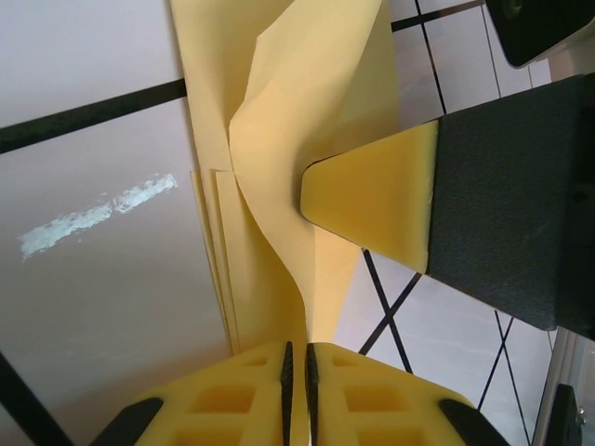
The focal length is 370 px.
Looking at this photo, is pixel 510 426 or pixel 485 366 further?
pixel 510 426

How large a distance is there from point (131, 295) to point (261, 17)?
0.083m

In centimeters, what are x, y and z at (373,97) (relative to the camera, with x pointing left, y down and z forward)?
(-3.0, -5.0, 14.4)

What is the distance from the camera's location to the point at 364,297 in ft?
0.437

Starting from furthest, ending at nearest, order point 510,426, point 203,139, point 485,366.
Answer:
point 510,426 > point 485,366 > point 203,139

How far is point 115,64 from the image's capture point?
7.6 cm

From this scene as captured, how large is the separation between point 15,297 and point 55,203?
17 millimetres

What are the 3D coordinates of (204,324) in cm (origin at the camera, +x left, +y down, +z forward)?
(2.2, 2.4, 8.7)

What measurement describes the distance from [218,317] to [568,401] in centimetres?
38.6

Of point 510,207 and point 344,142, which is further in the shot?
point 344,142

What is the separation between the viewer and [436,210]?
0.271 feet

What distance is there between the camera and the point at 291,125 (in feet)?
0.348

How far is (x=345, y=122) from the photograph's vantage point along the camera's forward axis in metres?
0.130

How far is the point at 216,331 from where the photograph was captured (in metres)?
0.090

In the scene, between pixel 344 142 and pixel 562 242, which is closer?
pixel 562 242

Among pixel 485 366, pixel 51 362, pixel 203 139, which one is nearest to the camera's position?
pixel 51 362

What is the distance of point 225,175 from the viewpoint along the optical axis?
0.092 meters

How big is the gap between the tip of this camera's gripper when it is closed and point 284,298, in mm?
18

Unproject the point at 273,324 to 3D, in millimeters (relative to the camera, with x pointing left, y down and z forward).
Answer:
(6, 28, 102)

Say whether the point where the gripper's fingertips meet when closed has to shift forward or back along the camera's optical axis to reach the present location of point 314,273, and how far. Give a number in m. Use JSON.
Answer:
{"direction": "forward", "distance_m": 0.021}

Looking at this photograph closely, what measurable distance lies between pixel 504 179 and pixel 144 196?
0.079 m

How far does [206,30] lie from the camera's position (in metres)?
0.091

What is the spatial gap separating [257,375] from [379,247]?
0.042 meters

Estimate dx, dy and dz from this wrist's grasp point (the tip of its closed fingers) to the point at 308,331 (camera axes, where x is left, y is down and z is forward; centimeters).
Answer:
(-0.2, -0.2, 1.6)

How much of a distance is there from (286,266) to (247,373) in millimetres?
37

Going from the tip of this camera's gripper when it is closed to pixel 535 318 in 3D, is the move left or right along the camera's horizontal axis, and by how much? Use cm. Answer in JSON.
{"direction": "right", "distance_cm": 5.4}

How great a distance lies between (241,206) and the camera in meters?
0.096
